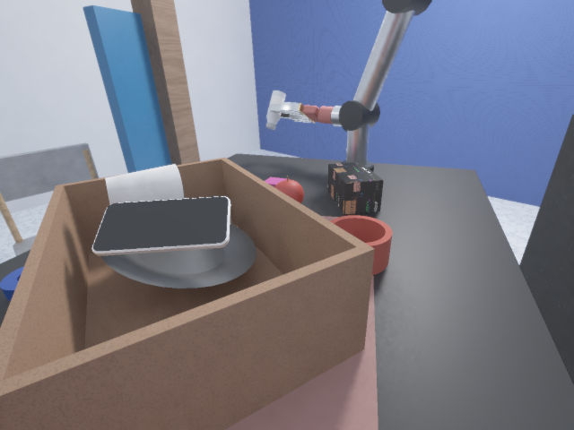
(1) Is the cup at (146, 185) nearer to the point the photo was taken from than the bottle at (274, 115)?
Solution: Yes
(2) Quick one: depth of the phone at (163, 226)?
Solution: 13.7 inches
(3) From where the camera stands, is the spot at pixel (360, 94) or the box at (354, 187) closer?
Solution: The box at (354, 187)
